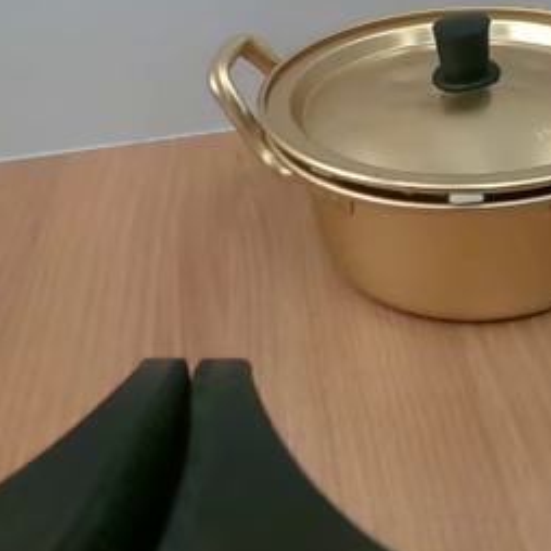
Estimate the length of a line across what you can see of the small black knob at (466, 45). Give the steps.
True size ~ 3.2 cm
Edges: (466, 11), (466, 94)
Apparent size = 94 - 11 = 83 px
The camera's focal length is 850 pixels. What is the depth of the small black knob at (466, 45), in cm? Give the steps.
Depth = focal length * true size / apparent size = 850 * 3.2 / 83 = 32.8 cm
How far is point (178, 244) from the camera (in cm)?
40.7
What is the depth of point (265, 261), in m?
0.386
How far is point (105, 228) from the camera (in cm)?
42.8
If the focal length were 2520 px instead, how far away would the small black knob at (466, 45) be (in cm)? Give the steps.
Depth = focal length * true size / apparent size = 2520 * 3.2 / 83 = 97.2 cm
